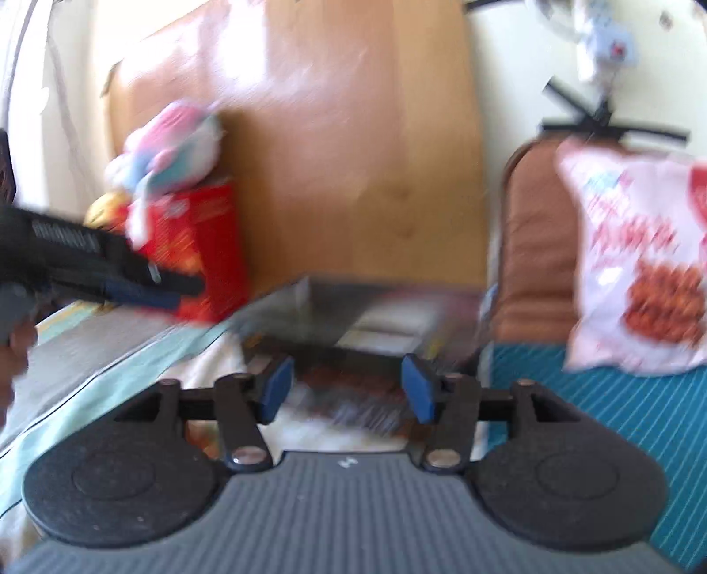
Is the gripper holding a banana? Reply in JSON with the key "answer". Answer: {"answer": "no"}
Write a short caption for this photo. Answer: A robot gripper faces a dark open container, with a plush toy on a red box to the left and a pink snack bag to the right.
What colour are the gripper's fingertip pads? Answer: Blue
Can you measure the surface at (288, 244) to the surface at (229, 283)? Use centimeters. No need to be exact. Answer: 11 cm
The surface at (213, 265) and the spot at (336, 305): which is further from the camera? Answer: the surface at (213, 265)
